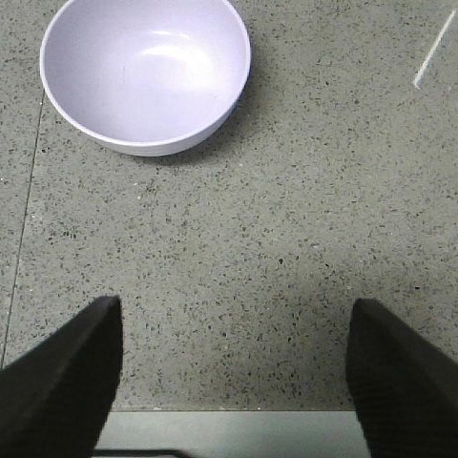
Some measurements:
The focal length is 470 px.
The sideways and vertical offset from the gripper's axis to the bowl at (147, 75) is 6 centimetres to the left and 4 centimetres up.
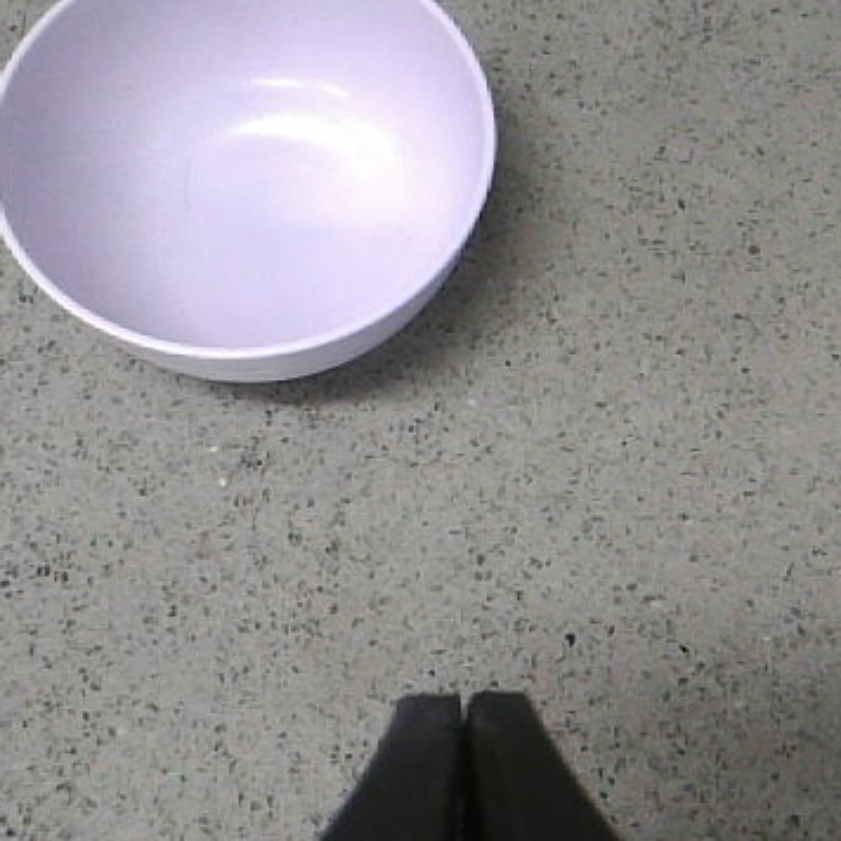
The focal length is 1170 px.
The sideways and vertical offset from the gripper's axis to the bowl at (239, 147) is 7 centimetres to the left and 4 centimetres up.
